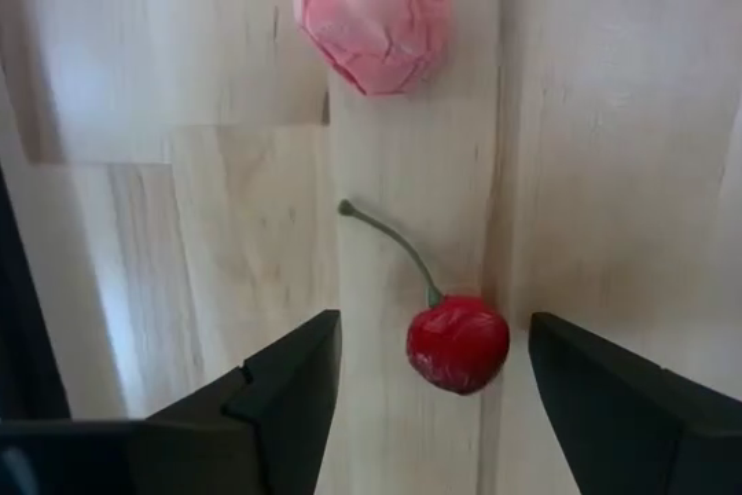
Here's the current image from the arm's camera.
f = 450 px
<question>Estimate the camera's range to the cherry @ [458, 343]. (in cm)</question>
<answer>Roughly 10 cm.</answer>
